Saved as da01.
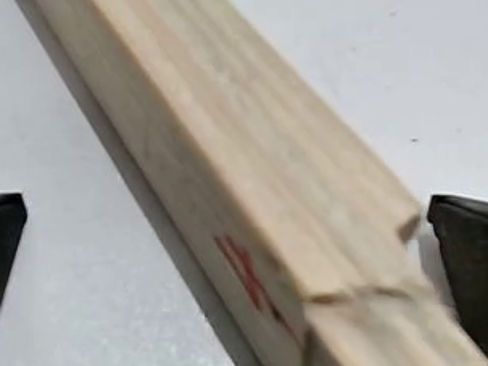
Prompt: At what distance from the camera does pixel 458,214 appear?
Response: 87 millimeters

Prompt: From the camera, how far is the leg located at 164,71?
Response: 78 millimeters

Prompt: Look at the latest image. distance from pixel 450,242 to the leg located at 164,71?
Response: 59 millimeters

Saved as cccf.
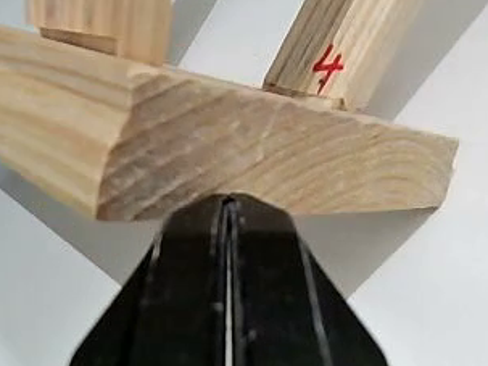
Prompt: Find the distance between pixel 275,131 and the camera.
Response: 110 millimeters

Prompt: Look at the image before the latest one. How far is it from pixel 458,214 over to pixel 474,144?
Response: 32 millimeters

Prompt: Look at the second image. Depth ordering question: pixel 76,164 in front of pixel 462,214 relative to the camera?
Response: Yes

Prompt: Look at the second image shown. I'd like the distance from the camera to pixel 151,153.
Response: 89 millimeters

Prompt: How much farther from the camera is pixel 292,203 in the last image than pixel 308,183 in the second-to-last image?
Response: 51 millimeters

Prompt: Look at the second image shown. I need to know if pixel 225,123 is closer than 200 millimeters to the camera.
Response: Yes

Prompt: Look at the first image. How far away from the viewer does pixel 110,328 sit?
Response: 85 millimeters

